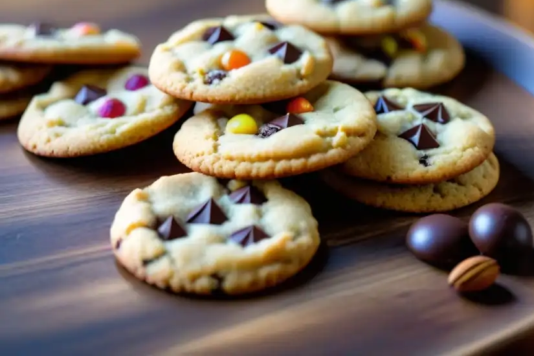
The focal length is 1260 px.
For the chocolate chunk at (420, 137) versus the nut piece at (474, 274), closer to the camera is the nut piece.
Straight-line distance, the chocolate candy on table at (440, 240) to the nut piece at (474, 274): 0.9 inches.
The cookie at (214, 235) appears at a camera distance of 16.1 inches.
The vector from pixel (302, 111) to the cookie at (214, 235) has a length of 2.9 inches.
